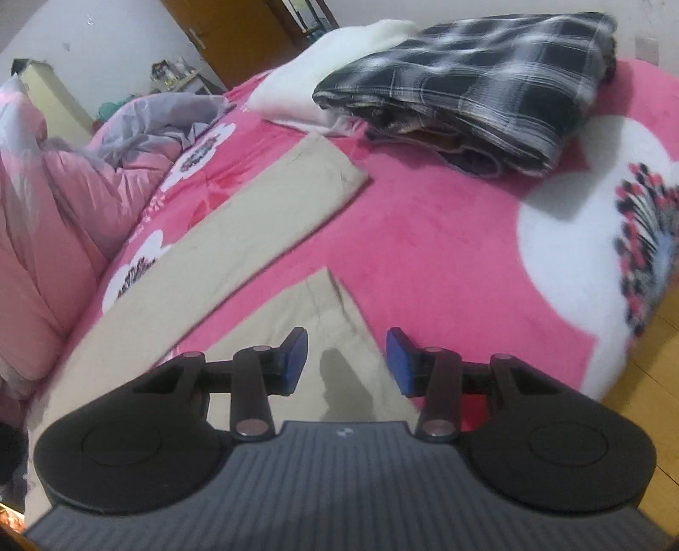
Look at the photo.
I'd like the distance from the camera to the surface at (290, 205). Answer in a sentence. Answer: The surface at (290, 205) lies at roughly 29.7 cm from the camera.
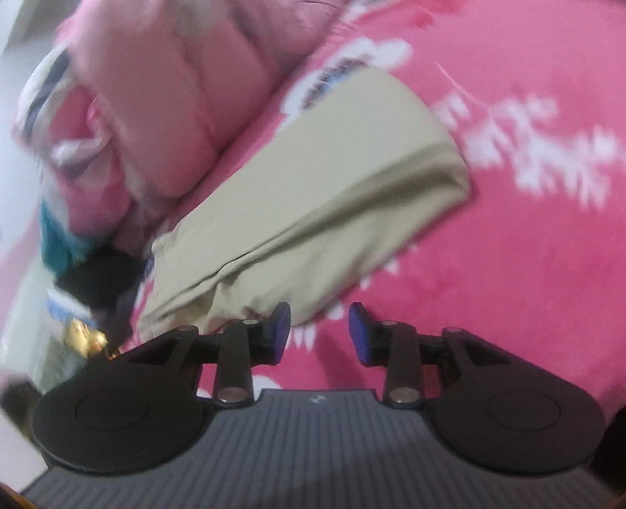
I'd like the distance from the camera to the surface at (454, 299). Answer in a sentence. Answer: The surface at (454, 299) lies at roughly 12.9 cm from the camera.
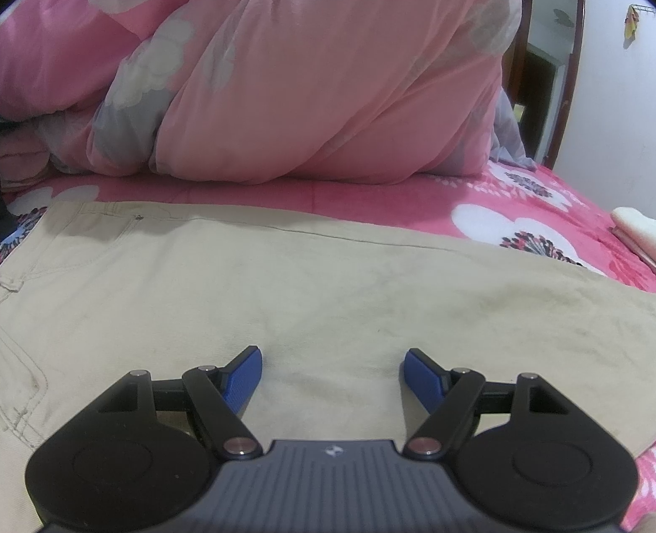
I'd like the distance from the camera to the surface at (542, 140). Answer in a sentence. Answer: The surface at (542, 140) lies at roughly 240.0 cm from the camera.
